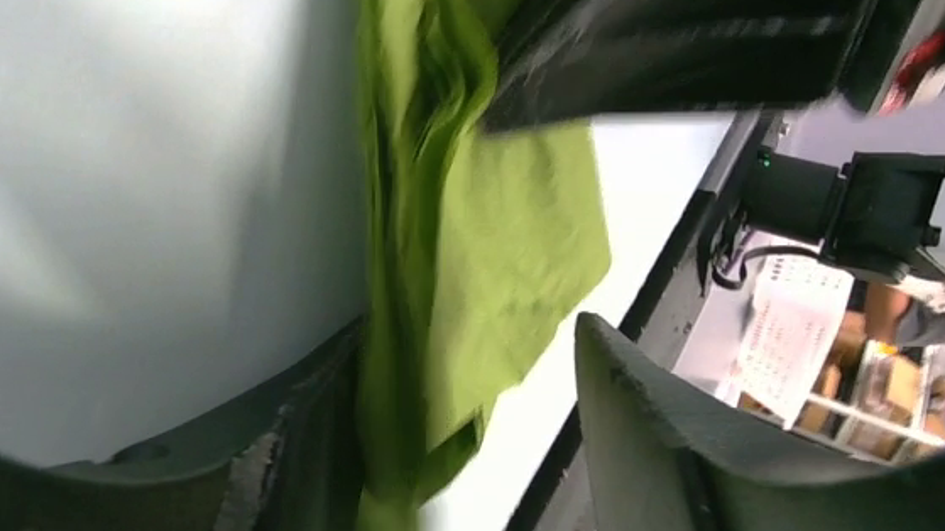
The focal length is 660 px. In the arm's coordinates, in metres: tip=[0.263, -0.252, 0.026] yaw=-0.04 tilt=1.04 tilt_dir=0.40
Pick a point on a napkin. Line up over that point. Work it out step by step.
Napkin: at (491, 229)
Spot straight below the gripper: (449, 321)
Gap right in the image ≈ 0.029 m
Gap up in the image ≈ 0.009 m
Image right, in the arm's axes = (cos(yaw), sin(yaw)) = (cos(-0.04), sin(-0.04)) = (0.999, -0.040)
Image up, in the arm's axes = (-sin(yaw), cos(yaw)) = (0.040, 0.999)
Move = gap right × image right + gap up × image up = 0.029 × (0.999, -0.040) + 0.009 × (0.040, 0.999) = (0.029, 0.008) m
New position = tip + move = (0.263, -0.252) + (0.029, 0.008) = (0.292, -0.244) m
Distance to move = √(0.029² + 0.008²) = 0.030 m
Already lined up (within 0.02 m)? 0.030 ≥ 0.02, so no
